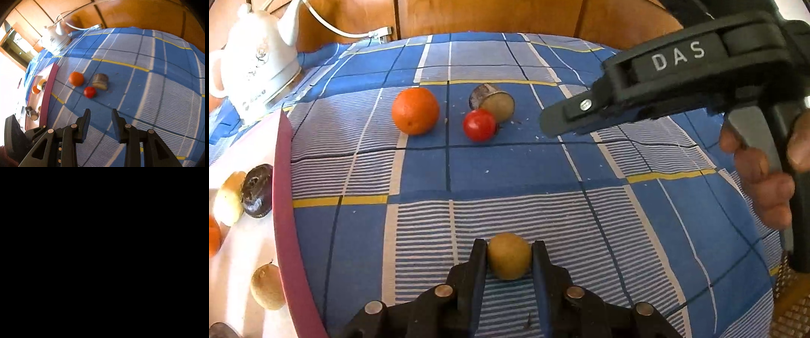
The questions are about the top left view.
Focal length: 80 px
- I need the width of the tomato near (x=90, y=92).
[A] 5 centimetres
[B] 3 centimetres
- [B] 3 centimetres
